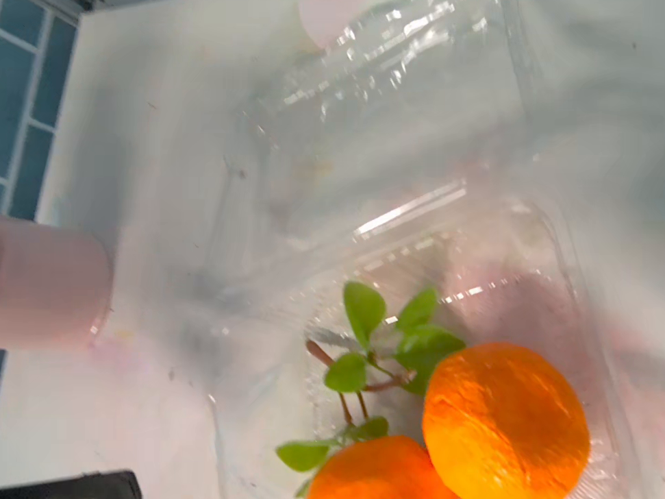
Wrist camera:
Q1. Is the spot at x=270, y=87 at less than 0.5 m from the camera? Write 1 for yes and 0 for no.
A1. 1

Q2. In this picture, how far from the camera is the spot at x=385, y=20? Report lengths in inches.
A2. 11 in

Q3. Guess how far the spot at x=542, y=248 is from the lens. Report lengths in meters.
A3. 0.19 m

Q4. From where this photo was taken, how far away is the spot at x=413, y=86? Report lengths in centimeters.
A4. 25 cm

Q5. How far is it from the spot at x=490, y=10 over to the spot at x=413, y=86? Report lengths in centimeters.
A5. 5 cm

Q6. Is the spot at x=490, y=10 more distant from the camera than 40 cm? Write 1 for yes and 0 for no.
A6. 0

